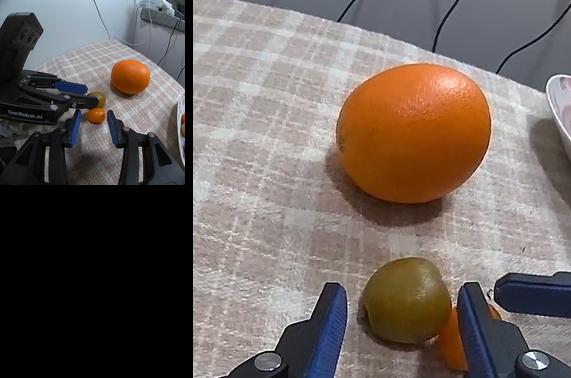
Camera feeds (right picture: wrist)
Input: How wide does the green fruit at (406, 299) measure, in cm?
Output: 3
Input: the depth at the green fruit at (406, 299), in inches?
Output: 5
